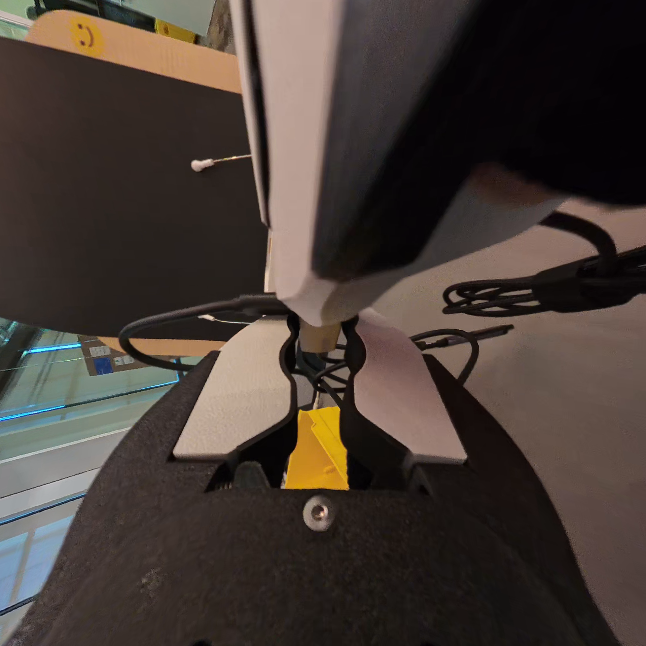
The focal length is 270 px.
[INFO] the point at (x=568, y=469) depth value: 0.2m
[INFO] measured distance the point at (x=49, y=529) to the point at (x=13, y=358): 2.9m
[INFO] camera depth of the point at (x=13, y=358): 3.9m
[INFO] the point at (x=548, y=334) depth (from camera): 0.2m
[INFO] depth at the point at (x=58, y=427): 2.7m
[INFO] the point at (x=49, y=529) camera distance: 2.4m
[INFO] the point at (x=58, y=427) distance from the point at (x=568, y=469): 3.9m
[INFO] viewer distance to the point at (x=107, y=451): 2.7m
